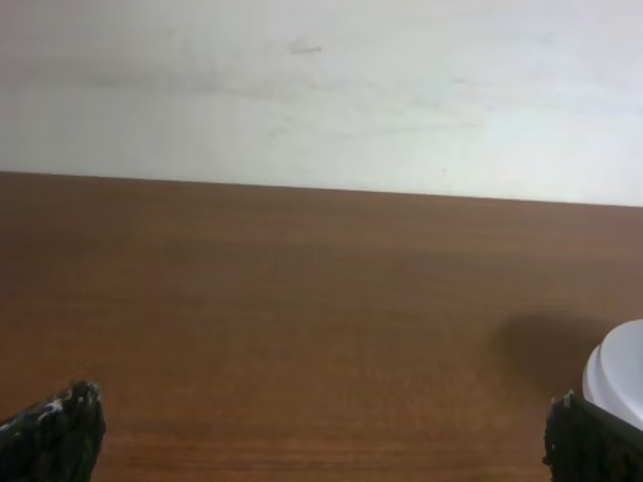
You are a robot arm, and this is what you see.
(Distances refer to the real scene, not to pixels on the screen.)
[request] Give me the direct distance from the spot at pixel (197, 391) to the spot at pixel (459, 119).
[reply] 0.439 m or so.
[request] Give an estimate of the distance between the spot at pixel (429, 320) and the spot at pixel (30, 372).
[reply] It comes to 0.299 m.
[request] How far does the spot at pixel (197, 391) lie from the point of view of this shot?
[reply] It's roughly 0.318 m from the lens.
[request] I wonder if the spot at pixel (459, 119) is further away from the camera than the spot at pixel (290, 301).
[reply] yes
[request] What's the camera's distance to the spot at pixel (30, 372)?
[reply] I'd say 0.328 m.
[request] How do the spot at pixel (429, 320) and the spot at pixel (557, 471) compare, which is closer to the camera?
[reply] The spot at pixel (557, 471) is the nearer one.
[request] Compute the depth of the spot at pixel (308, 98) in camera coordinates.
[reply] It's about 0.575 m away.
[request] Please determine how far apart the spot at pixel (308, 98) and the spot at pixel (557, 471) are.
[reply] Roughly 0.535 m.
